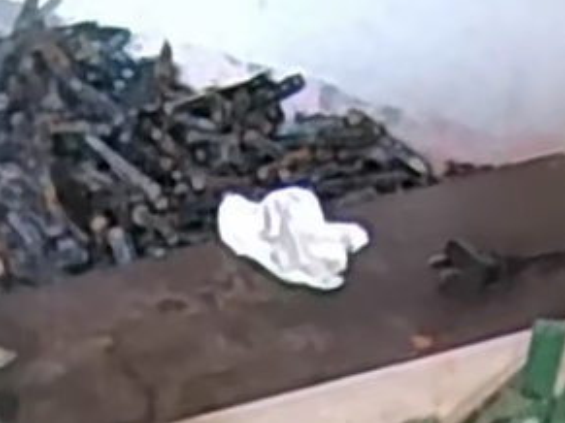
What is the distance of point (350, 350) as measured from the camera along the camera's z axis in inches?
25.77

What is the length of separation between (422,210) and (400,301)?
0.064 metres

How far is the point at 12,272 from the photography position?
1.264m

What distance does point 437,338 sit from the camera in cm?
65.9

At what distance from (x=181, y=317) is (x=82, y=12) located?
93.3 centimetres

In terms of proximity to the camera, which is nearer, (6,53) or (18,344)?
(18,344)

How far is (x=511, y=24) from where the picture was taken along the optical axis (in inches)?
53.53

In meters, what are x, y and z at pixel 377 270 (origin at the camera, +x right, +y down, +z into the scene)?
(0.045, 0.028, 0.703)

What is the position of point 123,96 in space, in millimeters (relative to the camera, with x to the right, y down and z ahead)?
(-162, -118, 1477)

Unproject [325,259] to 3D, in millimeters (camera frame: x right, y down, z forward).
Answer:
(20, 23, 698)

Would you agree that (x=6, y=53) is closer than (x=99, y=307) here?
No

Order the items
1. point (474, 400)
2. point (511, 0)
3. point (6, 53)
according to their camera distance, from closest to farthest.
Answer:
point (474, 400) → point (511, 0) → point (6, 53)

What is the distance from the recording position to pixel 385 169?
1.462 metres

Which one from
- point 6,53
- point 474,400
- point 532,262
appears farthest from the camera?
point 6,53

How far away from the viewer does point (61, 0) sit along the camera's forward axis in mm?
1534

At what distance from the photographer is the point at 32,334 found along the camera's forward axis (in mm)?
641

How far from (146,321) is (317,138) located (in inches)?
31.98

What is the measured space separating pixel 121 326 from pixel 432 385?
0.139 meters

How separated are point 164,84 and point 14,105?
157mm

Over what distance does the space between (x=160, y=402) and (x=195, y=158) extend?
2.774 ft

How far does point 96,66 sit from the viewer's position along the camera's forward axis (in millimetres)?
1500

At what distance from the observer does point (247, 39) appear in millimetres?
1482

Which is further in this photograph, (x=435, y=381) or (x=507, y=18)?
(x=507, y=18)
